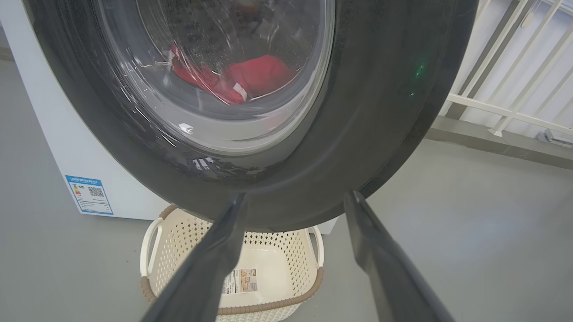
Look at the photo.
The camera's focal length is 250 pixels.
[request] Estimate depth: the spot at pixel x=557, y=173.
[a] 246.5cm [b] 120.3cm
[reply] b
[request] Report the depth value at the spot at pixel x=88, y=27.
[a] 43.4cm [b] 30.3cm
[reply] b
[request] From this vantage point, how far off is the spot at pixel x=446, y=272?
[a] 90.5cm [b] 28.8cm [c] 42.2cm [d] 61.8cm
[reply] d
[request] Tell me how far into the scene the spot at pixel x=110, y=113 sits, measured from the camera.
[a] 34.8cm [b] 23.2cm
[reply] a
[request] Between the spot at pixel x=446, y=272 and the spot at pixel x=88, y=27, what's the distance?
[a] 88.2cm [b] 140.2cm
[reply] a
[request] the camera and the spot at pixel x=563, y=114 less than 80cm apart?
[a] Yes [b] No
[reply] b
